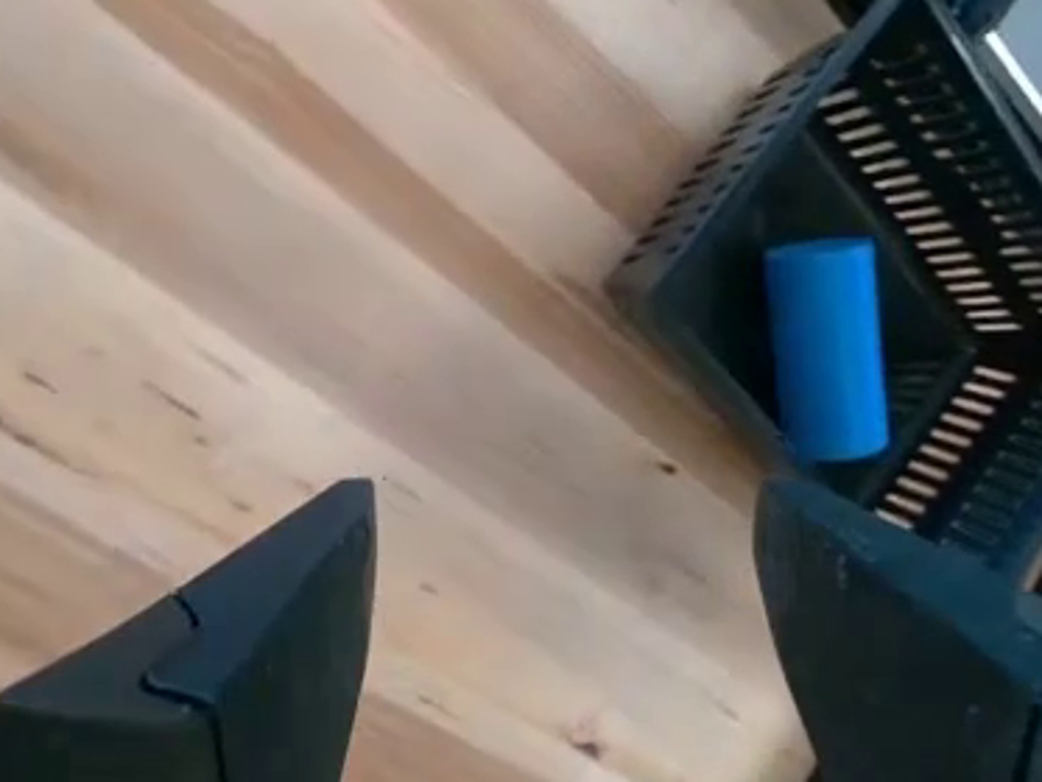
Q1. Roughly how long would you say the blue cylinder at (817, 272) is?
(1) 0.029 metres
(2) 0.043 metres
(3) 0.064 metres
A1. (3)

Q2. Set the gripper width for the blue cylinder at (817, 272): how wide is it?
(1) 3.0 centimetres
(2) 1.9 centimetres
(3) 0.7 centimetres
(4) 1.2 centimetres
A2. (1)

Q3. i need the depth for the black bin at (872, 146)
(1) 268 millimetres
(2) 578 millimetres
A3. (1)

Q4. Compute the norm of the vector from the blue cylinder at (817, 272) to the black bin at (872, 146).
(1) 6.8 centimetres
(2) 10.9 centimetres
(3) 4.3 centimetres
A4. (3)

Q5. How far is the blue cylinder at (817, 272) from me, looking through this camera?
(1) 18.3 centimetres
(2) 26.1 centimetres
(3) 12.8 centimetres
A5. (2)

